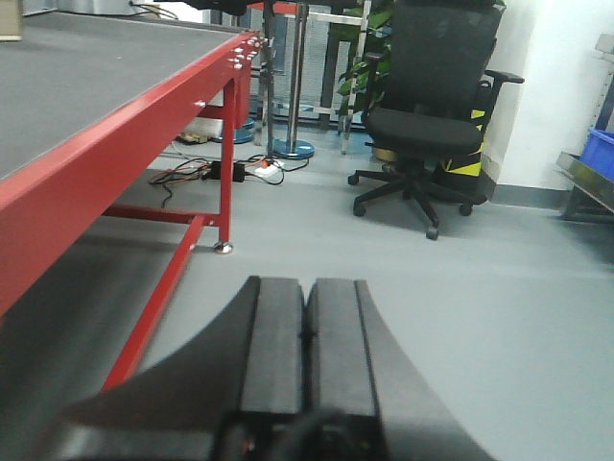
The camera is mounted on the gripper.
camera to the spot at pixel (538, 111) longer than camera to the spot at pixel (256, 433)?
yes
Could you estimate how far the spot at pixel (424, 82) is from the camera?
approximately 2.40 m
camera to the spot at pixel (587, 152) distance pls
approximately 2.20 m
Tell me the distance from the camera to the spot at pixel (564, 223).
approximately 2.40 m
